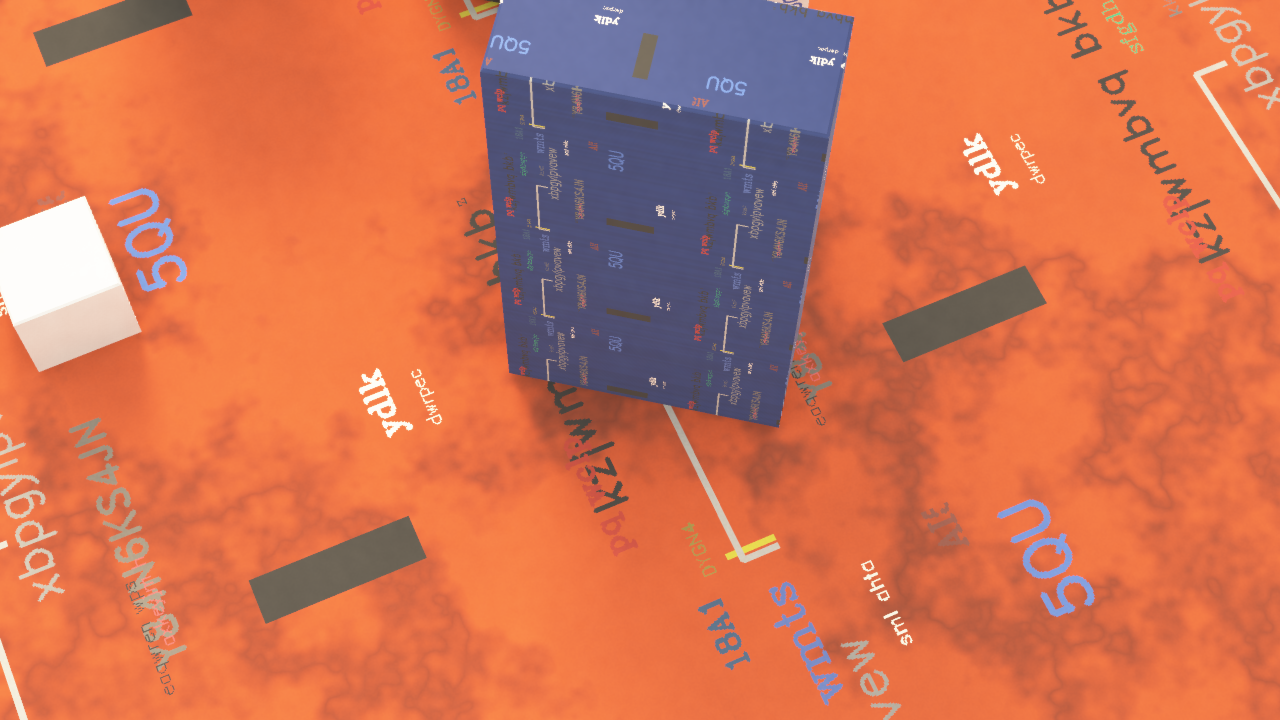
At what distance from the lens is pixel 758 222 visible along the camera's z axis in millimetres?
606

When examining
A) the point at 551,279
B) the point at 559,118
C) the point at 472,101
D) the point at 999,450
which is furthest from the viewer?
the point at 472,101

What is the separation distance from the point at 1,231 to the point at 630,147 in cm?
24.1

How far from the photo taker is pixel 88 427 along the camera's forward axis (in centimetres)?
72.4

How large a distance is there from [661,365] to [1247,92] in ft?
0.80

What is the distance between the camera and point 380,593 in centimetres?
70.1

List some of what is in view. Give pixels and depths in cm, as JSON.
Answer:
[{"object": "box", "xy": [660, 191], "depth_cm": 60.3}]

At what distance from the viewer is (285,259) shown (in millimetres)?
751

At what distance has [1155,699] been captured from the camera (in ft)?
2.26

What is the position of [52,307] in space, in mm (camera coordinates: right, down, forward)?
(-186, -17, 703)

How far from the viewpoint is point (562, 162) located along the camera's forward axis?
60.0 centimetres

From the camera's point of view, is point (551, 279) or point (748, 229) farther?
point (551, 279)

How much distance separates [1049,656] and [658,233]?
19.2cm

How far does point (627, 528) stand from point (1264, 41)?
0.966ft

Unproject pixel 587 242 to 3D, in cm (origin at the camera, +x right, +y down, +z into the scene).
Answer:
(-1.5, -3.4, 63.8)

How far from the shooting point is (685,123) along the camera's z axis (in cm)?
56.8

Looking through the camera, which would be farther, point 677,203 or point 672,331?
point 672,331

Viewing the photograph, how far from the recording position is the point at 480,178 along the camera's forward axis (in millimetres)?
766
